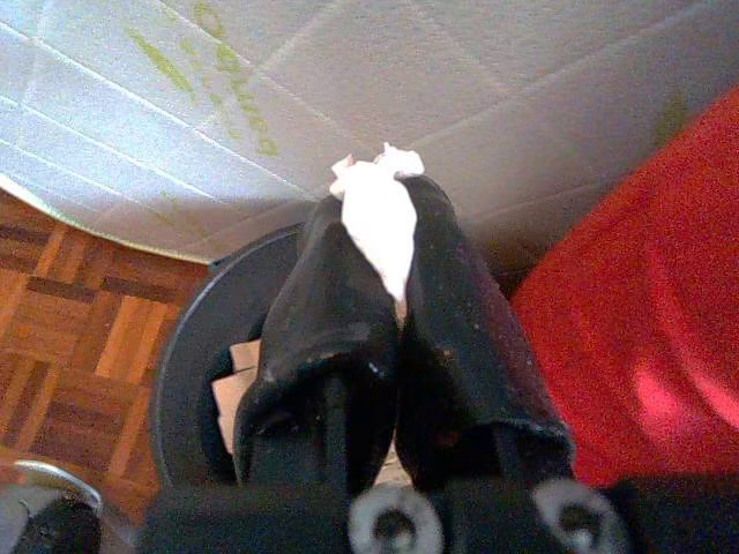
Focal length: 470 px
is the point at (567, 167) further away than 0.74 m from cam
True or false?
False

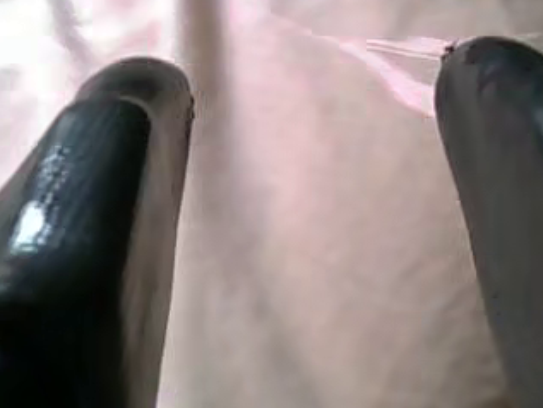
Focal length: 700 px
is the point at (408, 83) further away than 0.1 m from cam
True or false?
True

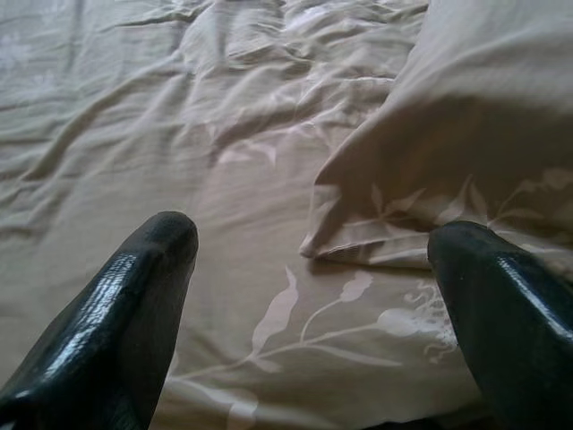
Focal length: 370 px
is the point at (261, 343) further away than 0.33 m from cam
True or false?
False

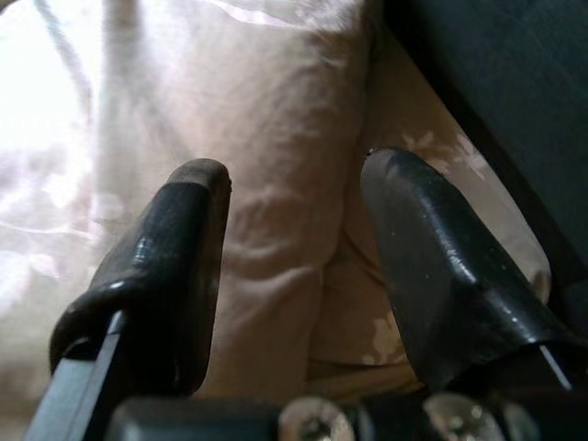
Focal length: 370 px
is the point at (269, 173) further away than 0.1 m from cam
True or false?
True

